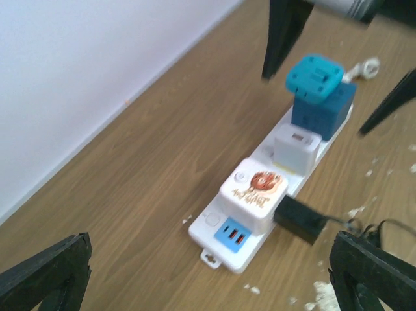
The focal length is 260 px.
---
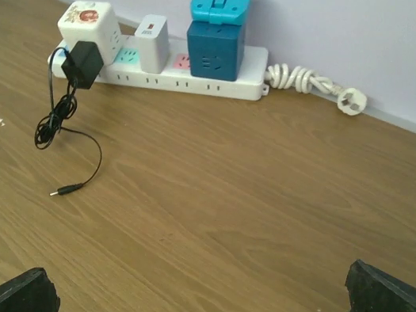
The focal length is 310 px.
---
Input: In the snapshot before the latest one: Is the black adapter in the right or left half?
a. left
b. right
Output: b.
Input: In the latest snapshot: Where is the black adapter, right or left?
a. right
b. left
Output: b.
